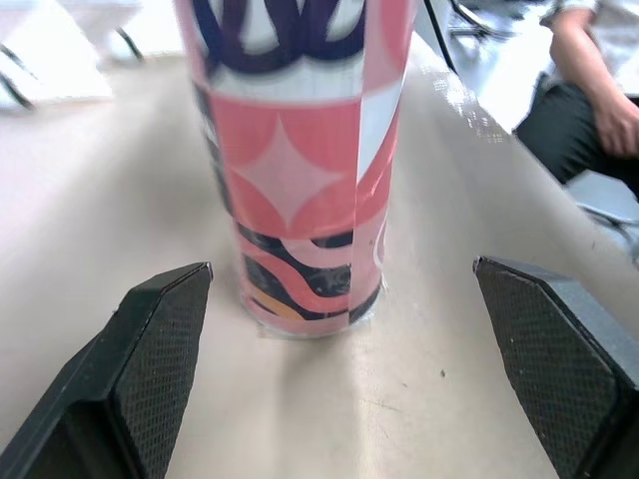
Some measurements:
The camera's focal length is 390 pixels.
Of the two, the seated person at column 599, row 90 and the tube at column 301, row 170, the farther is the seated person.
Of the two, the point at column 371, row 252 and the point at column 511, row 210, the farther is the point at column 511, row 210.
Of the two, the point at column 588, row 445 and the point at column 262, row 456, the farther is the point at column 262, row 456.
